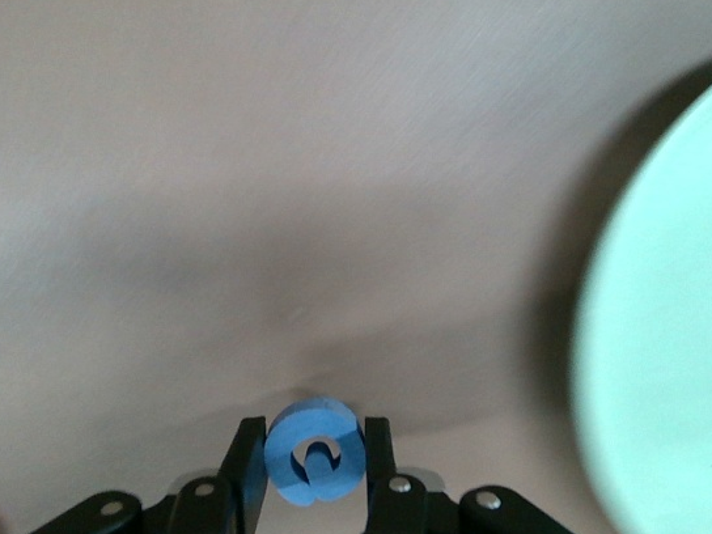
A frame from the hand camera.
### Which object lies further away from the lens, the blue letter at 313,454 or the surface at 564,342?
The surface at 564,342.

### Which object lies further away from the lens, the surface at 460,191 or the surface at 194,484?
The surface at 460,191.

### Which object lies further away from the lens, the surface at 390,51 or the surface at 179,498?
The surface at 390,51.

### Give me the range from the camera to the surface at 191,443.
Approx. 18.1 centimeters.

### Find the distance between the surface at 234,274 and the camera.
Approx. 16.9 centimeters.

